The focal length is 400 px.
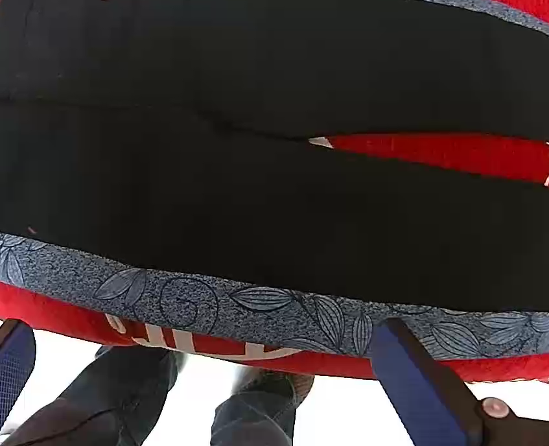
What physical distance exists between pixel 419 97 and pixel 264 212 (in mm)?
173

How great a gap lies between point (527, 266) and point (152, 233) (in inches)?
12.96

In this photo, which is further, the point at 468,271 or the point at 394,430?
the point at 394,430

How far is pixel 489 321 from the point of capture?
0.310 m

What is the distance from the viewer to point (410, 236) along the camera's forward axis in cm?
30.7

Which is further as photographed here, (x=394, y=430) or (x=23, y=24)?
(x=394, y=430)

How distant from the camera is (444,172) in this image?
314 mm

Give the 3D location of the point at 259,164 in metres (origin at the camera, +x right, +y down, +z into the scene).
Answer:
(-0.011, -0.044, 0.305)

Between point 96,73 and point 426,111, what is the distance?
301 mm

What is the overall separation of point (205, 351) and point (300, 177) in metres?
0.191

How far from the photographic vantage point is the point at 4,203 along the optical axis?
0.976ft

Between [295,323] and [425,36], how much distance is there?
0.286 m

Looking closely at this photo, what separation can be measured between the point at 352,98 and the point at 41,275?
0.311 meters

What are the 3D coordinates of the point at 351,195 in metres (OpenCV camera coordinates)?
(0.060, -0.021, 0.305)

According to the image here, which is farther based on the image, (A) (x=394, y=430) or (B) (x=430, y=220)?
(A) (x=394, y=430)

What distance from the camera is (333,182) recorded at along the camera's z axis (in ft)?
1.001

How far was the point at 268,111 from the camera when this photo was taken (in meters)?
0.322

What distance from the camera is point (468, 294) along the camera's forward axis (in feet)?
1.010

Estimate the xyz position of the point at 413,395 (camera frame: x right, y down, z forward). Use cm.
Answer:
(3.7, 4.4, 9.2)

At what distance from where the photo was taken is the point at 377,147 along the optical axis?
1.069 feet

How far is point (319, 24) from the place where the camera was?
1.104 ft
